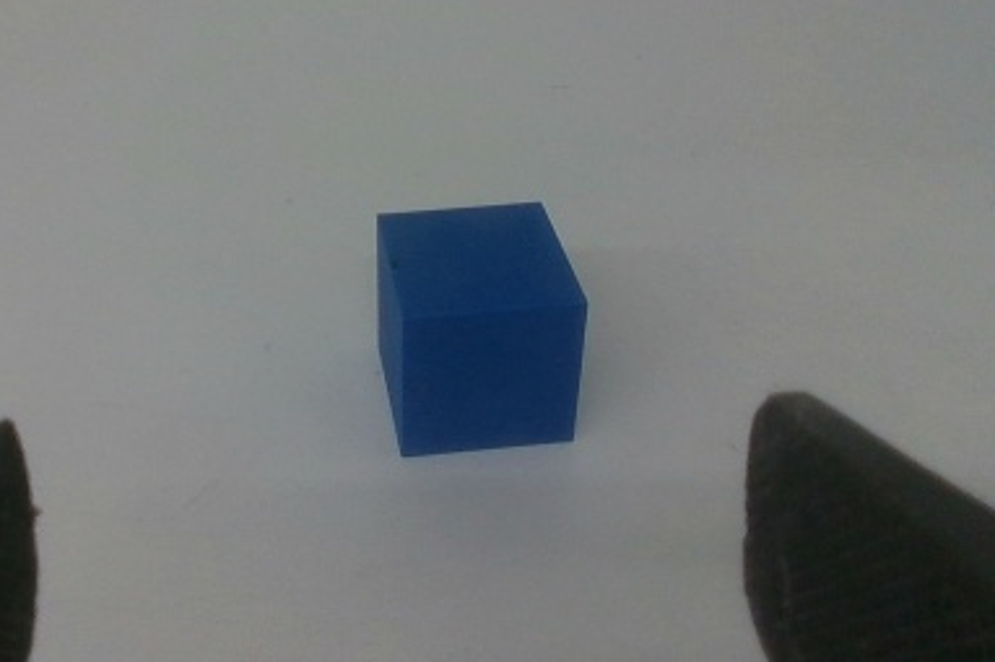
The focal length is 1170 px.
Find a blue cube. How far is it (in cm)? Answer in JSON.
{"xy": [479, 325], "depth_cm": 30.9}
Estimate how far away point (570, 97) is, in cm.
53.1
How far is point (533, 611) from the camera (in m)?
0.291
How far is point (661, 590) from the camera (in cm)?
29.5
